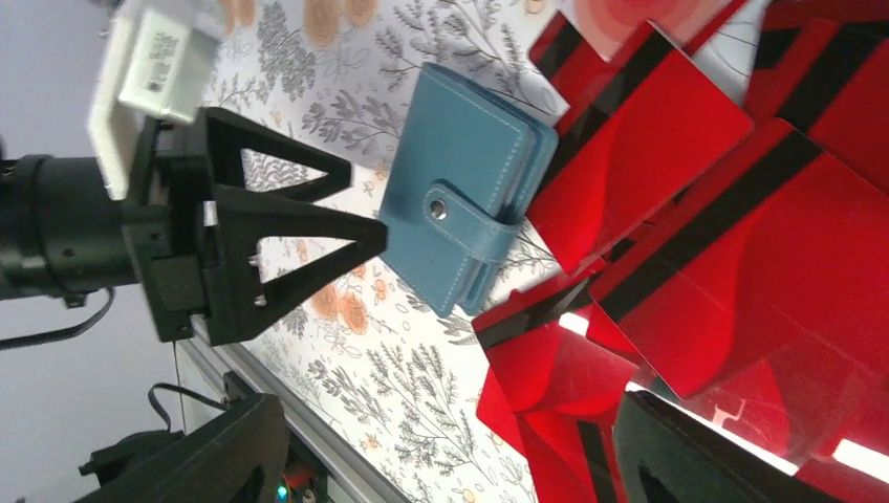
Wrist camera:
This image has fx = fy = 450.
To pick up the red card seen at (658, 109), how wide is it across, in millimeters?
about 52mm
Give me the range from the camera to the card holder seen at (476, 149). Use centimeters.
about 19.4cm
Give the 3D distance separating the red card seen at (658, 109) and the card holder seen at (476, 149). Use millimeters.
about 72mm
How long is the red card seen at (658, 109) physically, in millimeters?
about 83mm
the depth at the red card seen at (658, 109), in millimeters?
about 156mm
